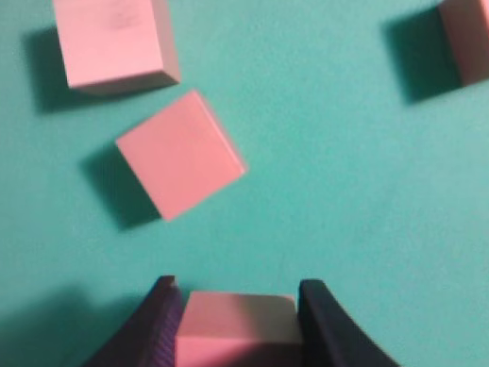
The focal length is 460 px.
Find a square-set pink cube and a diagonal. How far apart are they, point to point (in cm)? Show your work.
Square-set pink cube: at (112, 30), depth ≈ 14.1 cm
Diagonal: at (180, 154), depth ≈ 14.3 cm
Offset in the image plane ≈ 4.3 cm
Depth offset = 14.3 - 14.1 = 0.2 cm
Distance = sqrt(offset in the image plane^2 + depth offset^2) = sqrt(4.3^2 + 0.2^2) = 4.3 cm
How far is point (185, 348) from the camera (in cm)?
10.3
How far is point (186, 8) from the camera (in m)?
0.171
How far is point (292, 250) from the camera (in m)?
0.173
